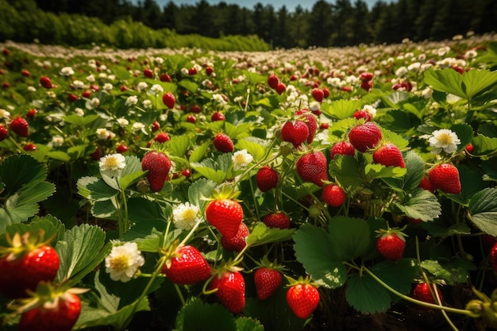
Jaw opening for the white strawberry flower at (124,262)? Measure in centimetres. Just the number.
2.9

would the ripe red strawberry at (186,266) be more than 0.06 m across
No

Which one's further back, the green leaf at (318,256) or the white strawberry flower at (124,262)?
green leaf

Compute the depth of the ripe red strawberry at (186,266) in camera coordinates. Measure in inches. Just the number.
10.3

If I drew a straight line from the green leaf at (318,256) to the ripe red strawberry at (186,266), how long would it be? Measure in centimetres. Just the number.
11.9

